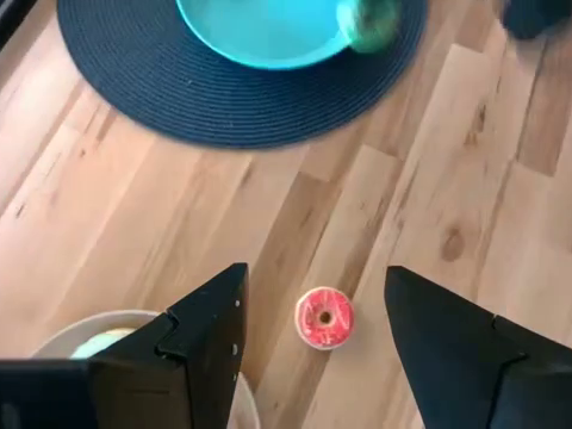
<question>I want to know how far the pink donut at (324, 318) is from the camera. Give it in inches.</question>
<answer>around 12.4 inches</answer>
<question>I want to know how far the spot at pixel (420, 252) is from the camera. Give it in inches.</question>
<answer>around 13.4 inches</answer>
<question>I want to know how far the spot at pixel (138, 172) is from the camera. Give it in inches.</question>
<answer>around 14.1 inches</answer>
